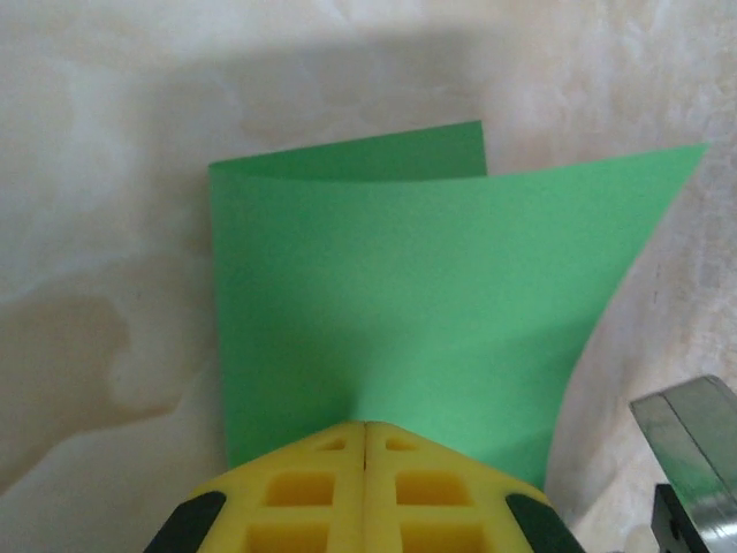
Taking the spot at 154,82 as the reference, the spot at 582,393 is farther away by 11.7 cm.
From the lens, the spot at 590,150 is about 17.6 cm away.
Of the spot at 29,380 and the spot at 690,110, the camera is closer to the spot at 29,380.
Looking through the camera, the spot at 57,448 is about 7.3 cm away.
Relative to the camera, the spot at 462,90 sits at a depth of 12.5 cm.
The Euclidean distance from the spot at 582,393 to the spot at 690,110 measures 17.2 cm.
